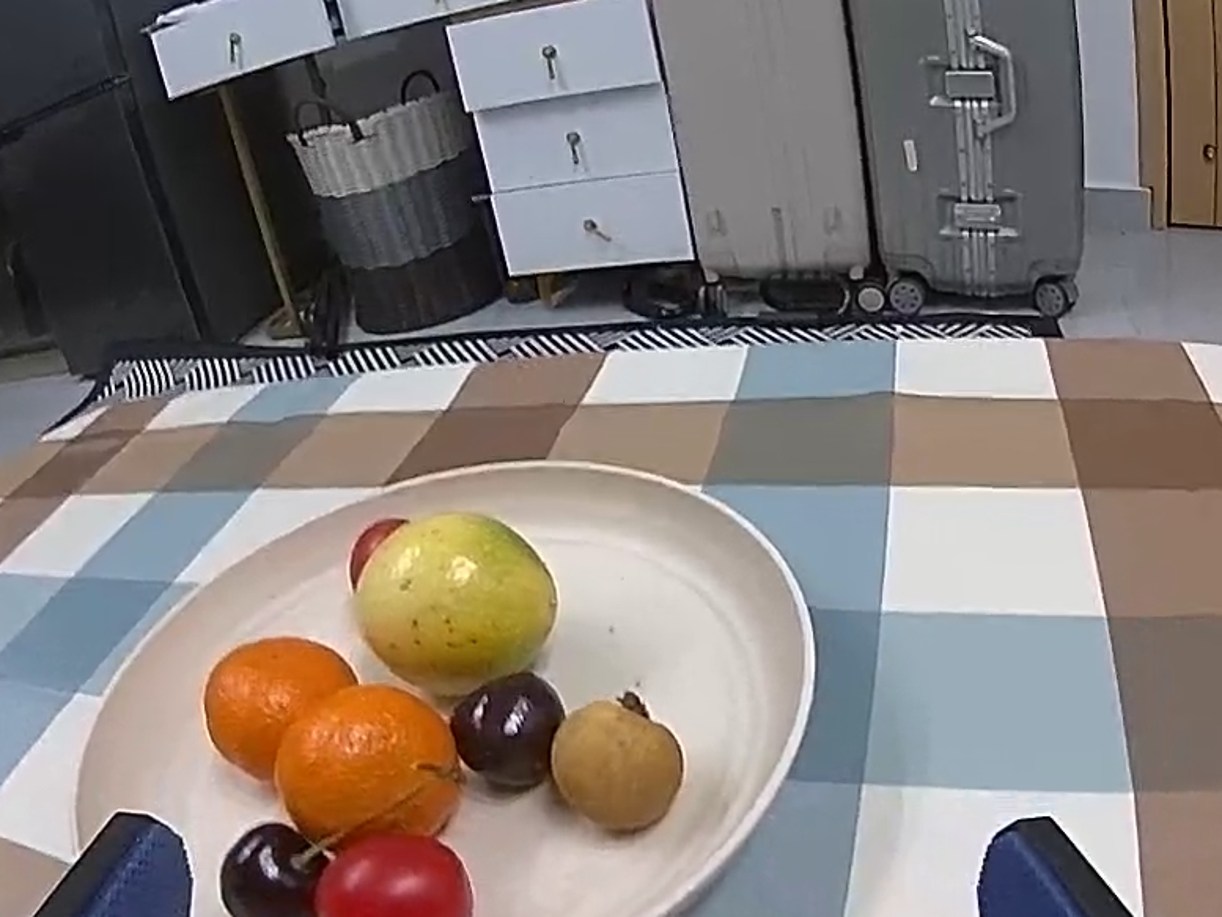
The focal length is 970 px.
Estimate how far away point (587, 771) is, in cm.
21.7
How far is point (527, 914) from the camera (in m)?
0.215
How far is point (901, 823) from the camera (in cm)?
21.7
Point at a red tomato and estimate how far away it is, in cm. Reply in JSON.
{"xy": [395, 895], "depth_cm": 19.4}
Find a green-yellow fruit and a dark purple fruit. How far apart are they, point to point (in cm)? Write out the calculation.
Green-yellow fruit: at (456, 603), depth ≈ 25.0 cm
Dark purple fruit: at (508, 724), depth ≈ 23.6 cm
Gap across the image ≈ 3.3 cm
Depth gap = 25.0 - 23.6 = 1.4 cm
Total distance = sqrt(gap across the image^2 + depth gap^2) = sqrt(3.3^2 + 1.4^2) = 3.6 cm
